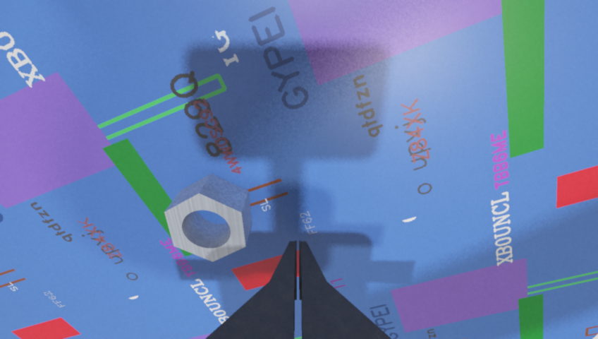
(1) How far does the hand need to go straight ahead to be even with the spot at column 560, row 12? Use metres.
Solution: 0.005 metres.
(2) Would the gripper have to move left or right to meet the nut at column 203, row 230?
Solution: Left.
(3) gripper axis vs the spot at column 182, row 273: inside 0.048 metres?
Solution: Nope.
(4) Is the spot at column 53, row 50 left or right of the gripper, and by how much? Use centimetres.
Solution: 9.0 centimetres left.
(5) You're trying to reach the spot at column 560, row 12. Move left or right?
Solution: Right.
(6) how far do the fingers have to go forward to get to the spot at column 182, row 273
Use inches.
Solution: 0.4 inches.
